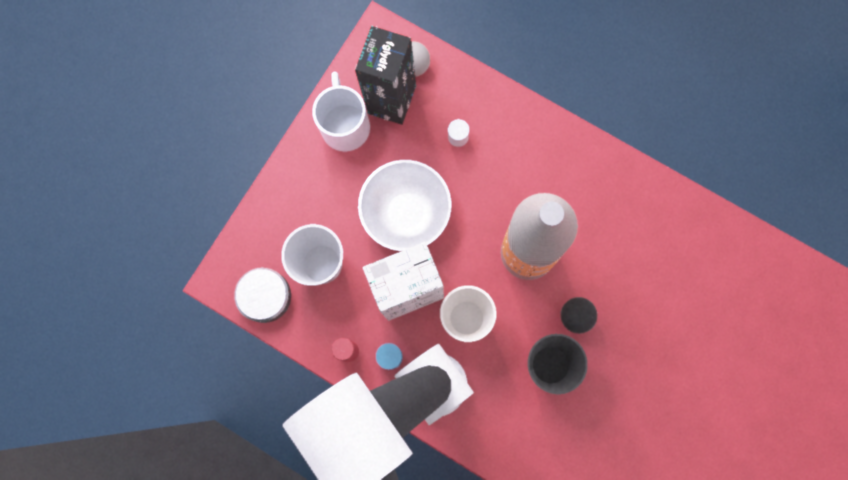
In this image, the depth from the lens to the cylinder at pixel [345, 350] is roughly 1.25 meters.
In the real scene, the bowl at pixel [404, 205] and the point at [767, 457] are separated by 0.68 meters, point to point.
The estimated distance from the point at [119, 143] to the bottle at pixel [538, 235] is 1.51 meters.
